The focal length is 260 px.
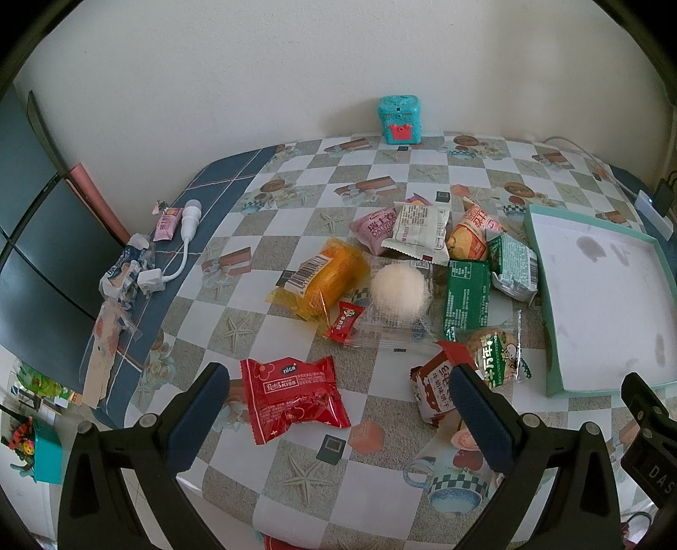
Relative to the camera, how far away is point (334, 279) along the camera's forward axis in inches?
9.87

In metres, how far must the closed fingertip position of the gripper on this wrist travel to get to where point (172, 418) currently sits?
0.086

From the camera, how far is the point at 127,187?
824 millimetres

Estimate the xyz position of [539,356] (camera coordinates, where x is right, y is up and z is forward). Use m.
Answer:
(0.193, -0.062, 0.187)

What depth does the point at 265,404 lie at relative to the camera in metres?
0.182

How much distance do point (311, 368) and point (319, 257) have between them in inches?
4.48

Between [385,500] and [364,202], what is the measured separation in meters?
0.362

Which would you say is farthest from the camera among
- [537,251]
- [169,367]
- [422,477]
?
[169,367]

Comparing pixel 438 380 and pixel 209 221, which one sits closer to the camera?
pixel 438 380

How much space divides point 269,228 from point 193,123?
0.522 meters

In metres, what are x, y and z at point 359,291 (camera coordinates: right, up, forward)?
(0.024, -0.001, 0.279)

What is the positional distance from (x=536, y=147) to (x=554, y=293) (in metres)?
0.368

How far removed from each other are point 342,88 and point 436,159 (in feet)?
0.850

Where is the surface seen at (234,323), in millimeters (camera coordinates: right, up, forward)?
(-124, -40, 295)

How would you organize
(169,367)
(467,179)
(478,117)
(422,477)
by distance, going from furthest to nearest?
(478,117) → (467,179) → (169,367) → (422,477)

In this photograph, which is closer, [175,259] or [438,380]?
[438,380]

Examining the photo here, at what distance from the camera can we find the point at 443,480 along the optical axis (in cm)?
15.5

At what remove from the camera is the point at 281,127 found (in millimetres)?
537

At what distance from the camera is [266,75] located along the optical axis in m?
0.420

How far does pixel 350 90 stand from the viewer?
42.8 cm

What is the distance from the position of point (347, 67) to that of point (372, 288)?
0.474 metres

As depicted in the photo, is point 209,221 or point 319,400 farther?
point 209,221

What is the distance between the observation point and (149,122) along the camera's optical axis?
0.537 m

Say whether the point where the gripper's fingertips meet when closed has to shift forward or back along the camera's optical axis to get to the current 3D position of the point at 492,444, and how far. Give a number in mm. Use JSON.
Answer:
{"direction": "back", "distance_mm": 67}

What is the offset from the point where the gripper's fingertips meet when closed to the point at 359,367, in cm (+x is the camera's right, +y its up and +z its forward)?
(2.0, -3.6, 10.2)

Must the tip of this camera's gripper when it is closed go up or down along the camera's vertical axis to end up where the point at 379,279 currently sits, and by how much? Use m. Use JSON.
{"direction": "up", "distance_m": 0.045}

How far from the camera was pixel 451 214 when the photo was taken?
31.0 centimetres
